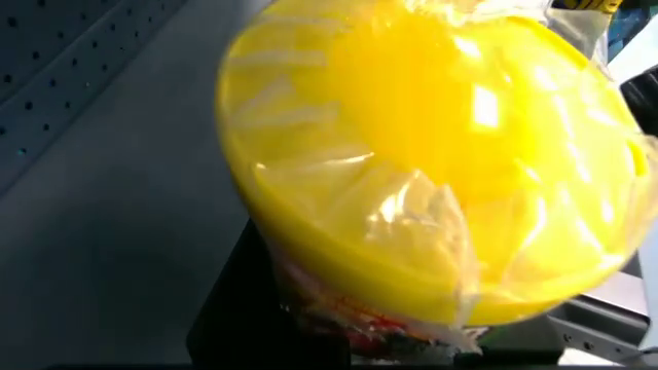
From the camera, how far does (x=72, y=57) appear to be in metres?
0.264

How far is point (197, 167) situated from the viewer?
0.926 feet

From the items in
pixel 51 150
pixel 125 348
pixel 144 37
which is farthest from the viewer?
pixel 144 37

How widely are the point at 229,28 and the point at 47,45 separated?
0.184 m

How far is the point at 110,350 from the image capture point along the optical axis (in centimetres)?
21.0

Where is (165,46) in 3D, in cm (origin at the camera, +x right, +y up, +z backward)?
(-17.1, 15.1, -35.0)

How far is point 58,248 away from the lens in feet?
0.761

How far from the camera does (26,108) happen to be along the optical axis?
242 mm

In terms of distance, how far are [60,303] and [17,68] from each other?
15.9 cm

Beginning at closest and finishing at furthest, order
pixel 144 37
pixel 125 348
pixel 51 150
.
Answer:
pixel 125 348 < pixel 51 150 < pixel 144 37

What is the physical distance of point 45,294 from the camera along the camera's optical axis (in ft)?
0.715

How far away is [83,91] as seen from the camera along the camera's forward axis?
0.284m

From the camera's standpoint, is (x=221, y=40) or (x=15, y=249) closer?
(x=15, y=249)

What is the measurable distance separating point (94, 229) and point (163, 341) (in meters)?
0.096

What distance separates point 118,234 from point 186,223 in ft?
0.151

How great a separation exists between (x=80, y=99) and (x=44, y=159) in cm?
5.8

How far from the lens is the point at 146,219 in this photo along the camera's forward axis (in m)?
0.252

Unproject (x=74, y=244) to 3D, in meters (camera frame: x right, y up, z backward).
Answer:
(-0.178, -0.036, -0.235)

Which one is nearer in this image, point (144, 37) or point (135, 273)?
point (135, 273)

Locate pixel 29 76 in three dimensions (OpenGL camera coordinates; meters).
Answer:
(-0.210, 0.081, -0.236)

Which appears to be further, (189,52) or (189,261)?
(189,52)

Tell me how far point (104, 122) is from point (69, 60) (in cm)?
5.2

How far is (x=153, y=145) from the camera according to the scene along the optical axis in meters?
0.286
